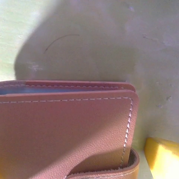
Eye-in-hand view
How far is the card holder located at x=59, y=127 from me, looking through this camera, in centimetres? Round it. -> 6 cm
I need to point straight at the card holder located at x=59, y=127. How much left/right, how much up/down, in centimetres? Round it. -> 1 cm left, then 3 cm up
